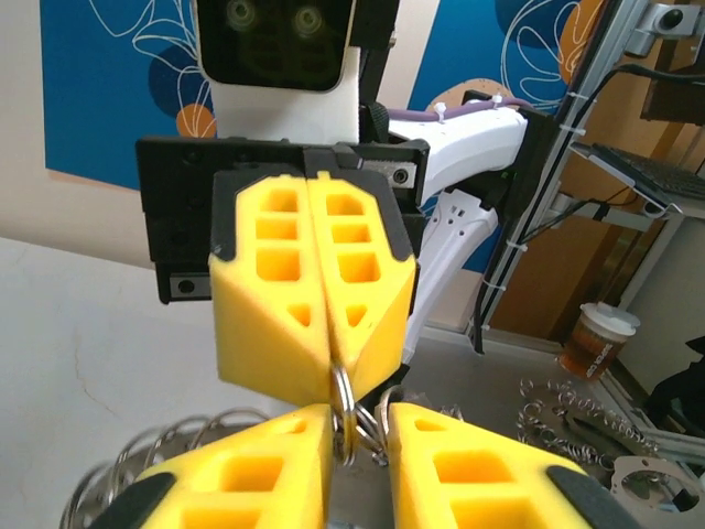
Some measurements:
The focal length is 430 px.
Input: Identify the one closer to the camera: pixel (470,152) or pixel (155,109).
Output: I'd say pixel (470,152).
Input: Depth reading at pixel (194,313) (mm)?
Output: Around 677 mm.
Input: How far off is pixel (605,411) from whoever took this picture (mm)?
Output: It's roughly 699 mm from the lens.
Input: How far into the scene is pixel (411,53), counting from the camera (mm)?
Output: It's 641 mm away.
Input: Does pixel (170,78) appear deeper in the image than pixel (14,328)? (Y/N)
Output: Y.
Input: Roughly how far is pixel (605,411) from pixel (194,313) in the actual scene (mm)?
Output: I get 680 mm.
